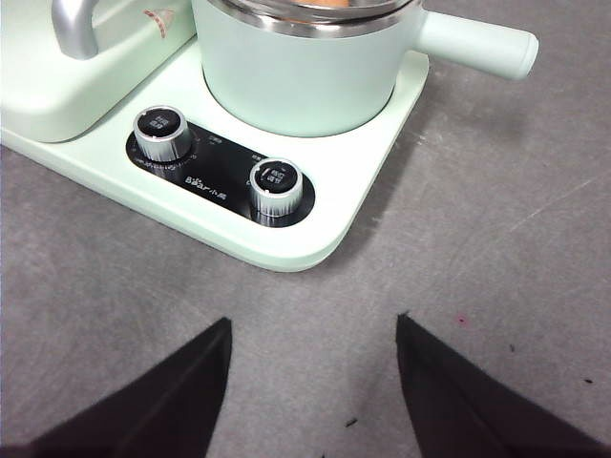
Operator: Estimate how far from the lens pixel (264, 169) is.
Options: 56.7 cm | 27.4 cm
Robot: 27.4 cm
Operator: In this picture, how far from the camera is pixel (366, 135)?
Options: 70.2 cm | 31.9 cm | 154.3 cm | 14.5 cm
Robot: 31.9 cm
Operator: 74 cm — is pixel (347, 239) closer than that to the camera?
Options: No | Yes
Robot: Yes
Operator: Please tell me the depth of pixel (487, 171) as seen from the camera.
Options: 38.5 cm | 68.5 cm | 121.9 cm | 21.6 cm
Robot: 38.5 cm
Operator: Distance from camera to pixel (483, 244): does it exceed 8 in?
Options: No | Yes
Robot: Yes
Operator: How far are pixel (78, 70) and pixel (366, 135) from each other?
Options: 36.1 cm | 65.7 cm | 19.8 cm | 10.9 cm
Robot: 19.8 cm
